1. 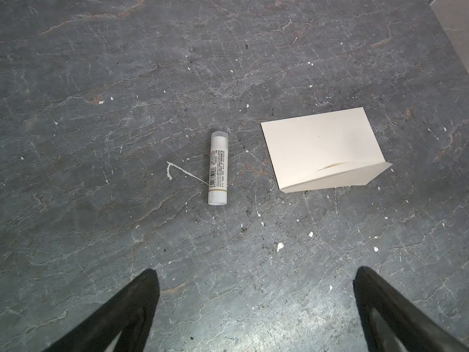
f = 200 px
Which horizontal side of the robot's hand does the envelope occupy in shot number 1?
Right
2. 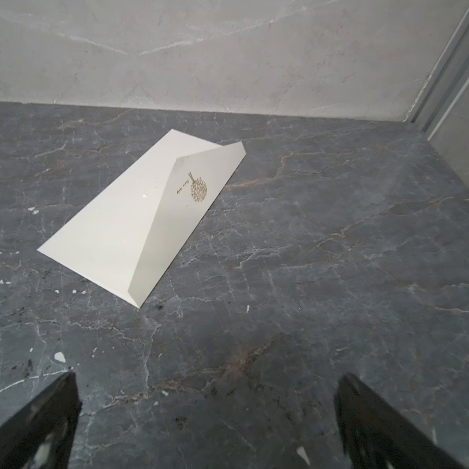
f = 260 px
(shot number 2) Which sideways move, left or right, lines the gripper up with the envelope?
Left
